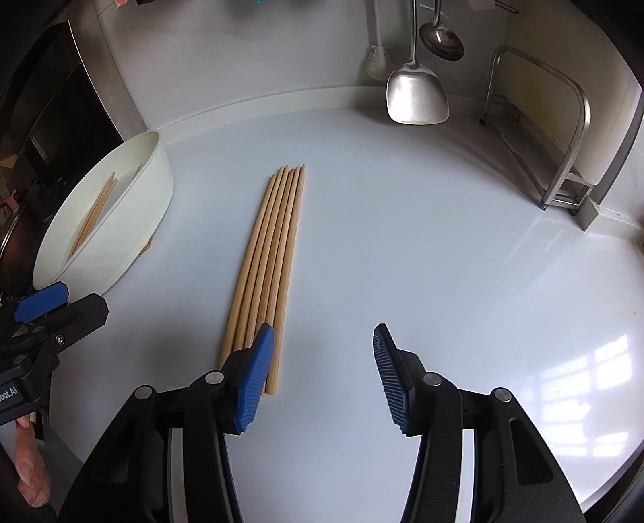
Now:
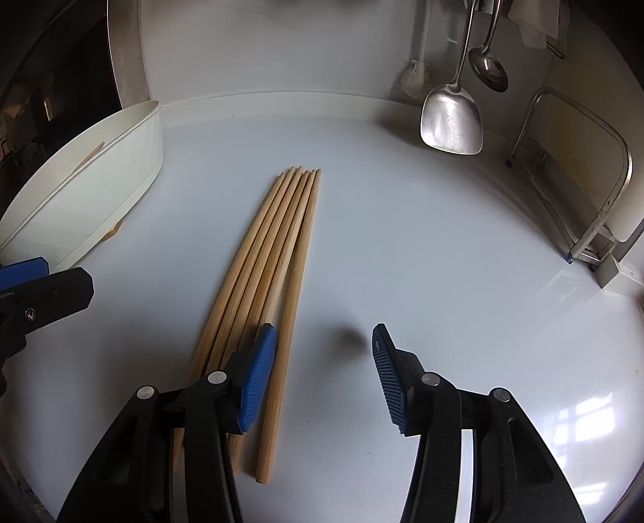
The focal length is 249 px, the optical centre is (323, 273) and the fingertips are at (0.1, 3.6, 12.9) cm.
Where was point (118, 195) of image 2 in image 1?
[147, 217]
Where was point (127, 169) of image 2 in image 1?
[150, 195]
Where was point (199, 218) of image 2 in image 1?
[213, 227]
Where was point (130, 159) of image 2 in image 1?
[151, 187]
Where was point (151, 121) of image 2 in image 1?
[158, 152]
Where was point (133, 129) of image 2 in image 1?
[149, 164]
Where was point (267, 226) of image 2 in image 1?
[265, 228]
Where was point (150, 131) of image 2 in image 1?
[159, 160]
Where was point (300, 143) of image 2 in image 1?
[285, 143]
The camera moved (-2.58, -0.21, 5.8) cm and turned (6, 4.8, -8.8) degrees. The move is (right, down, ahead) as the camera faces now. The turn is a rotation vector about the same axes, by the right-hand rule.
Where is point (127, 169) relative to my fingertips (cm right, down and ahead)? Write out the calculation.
In image 1: (150, 195)
Lens distortion: too large to triangulate
Depth ≈ 15.3 cm
Right of the camera ≈ -17.3 cm
Down from the camera ≈ -9.2 cm
From the fingertips = (right, down, depth) - fingertips = (-17.3, -9.2, 15.3) - (0.1, 3.6, 12.9) = (-17.4, -12.8, 2.4) cm
Between the fingers? no
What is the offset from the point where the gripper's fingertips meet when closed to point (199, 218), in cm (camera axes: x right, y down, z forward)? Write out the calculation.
In image 1: (213, 227)
Lens distortion: too large to triangulate
Depth ≈ 18.5 cm
Right of the camera ≈ -10.3 cm
Down from the camera ≈ -4.6 cm
From the fingertips = (right, down, depth) - fingertips = (-10.3, -4.6, 18.5) - (0.1, 3.6, 12.9) = (-10.4, -8.2, 5.6) cm
Between the fingers? no
